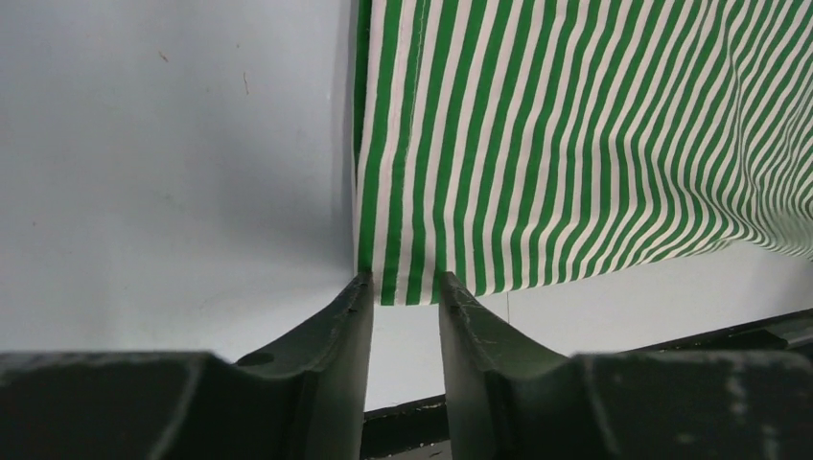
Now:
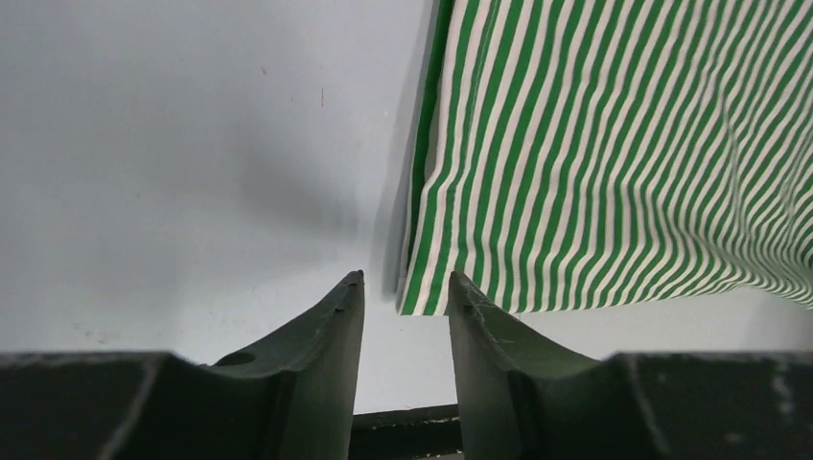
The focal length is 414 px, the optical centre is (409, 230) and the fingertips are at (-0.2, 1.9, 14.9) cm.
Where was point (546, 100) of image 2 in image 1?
[513, 43]
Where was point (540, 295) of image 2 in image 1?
[519, 272]
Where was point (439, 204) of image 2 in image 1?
[383, 180]
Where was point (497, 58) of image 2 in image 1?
out of view
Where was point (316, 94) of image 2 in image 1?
[238, 80]
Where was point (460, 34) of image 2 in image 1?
out of view
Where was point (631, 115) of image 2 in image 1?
[618, 56]
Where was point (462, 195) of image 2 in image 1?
[416, 168]
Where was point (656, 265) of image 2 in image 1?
[649, 228]
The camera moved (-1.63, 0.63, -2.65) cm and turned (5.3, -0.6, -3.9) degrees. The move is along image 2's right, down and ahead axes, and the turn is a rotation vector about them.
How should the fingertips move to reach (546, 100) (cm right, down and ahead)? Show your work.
Same point in image 1: (513, 43)
Lens distortion: small
With the camera's turn undone = (513, 43) rotated by (-5.3, 0.6, 3.9) degrees = (525, 94)
Parallax in x = 525 − 546 = -21 px
Pixels from centre = 525 − 409 = 116 px
Depth = (focal length × move right − pixels from centre × move ahead) ÷ parallax = (414 × (-1.63) − 116 × (-2.65)) ÷ (-21) = (-674.82 − (-307.4)) ÷ (-21) = -367.42 ÷ (-21) = 17.5 cm
Right of the camera = (x − centre x) × depth ÷ focal length = (546 − 409) × 17.5 ÷ 414 = 5.8 cm
Down from the camera = (y − centre y) × depth ÷ focal length = (100 − 230) × 17.5 ÷ 414 = -5.5 cm
From the fingertips = (right, down, depth) − fingertips = (5.8, -5.5, 17.5) − (-0.2, 1.9, 14.9) = (6.0, -7.4, 2.6) cm
Would the fingertips close on that exact spot? no
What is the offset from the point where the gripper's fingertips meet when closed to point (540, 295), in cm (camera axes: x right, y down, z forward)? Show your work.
Same point in image 1: (519, 272)
Lens distortion: small
With the camera's turn undone = (519, 272) rotated by (-5.3, 0.6, 3.9) degrees = (521, 319)
Parallax in y = 319 − 295 = 24 px
Pixels from centre = 319 − 230 = 89 px
Depth = (focal length × move down − pixels from centre × move ahead) ÷ parallax = (414 × 0.63 − 89 × (-2.65)) ÷ 24 = (260.82 − (-235.85)) ÷ 24 = 496.67 ÷ 24 = 20.7 cm
Right of the camera = (x − centre x) × depth ÷ focal length = (540 − 409) × 20.7 ÷ 414 = 6.5 cm
Down from the camera = (y − centre y) × depth ÷ focal length = (295 − 230) × 20.7 ÷ 414 = 3.2 cm
From the fingertips = (right, down, depth) − fingertips = (6.5, 3.2, 20.7) − (-0.2, 1.9, 14.9) = (6.7, 1.3, 5.8) cm
Would the fingertips close on that exact spot? no
